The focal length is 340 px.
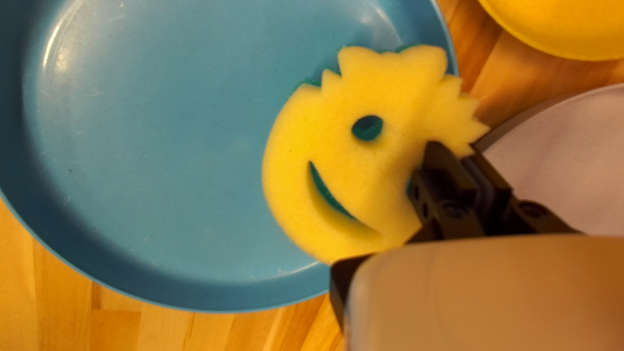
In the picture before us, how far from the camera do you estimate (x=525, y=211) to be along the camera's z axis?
11.1 cm

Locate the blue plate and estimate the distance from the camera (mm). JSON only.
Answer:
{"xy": [162, 150], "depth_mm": 203}

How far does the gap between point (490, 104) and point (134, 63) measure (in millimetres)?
215

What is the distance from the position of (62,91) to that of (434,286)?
0.646 feet

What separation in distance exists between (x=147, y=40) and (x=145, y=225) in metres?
0.116

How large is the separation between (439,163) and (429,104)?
2.4 centimetres

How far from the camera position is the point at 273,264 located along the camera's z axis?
25.9 centimetres

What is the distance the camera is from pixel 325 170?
0.150m

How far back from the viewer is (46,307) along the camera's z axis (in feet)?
0.820

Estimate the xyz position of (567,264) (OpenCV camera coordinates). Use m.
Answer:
(0.054, 0.019, 0.073)

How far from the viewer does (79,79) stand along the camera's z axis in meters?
0.176

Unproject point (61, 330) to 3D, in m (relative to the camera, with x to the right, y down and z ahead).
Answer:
(-0.189, 0.120, 0.263)

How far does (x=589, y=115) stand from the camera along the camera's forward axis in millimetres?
240

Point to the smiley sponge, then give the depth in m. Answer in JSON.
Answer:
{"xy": [338, 130], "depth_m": 0.143}

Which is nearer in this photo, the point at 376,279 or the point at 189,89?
the point at 376,279

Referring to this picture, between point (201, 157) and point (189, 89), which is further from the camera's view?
point (201, 157)

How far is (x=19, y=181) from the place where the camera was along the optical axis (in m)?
0.180

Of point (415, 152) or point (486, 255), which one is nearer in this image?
point (486, 255)

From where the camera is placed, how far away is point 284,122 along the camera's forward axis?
0.144 m
